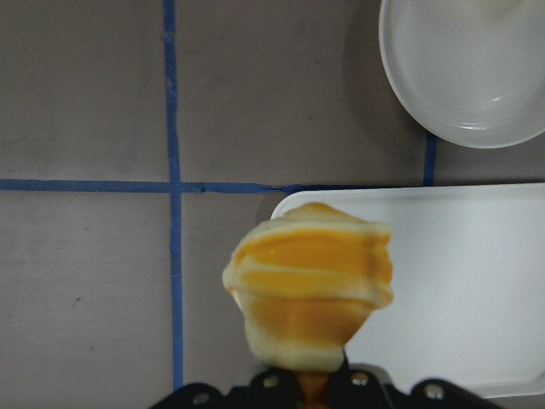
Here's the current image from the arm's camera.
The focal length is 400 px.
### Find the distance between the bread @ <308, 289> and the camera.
Approximately 131 mm

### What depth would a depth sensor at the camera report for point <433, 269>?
Approximately 388 mm

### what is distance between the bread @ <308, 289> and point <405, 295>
Approximately 292 mm

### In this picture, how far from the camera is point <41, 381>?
Approximately 388 mm

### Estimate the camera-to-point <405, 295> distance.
Approximately 391 mm

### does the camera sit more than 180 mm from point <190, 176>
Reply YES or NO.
YES

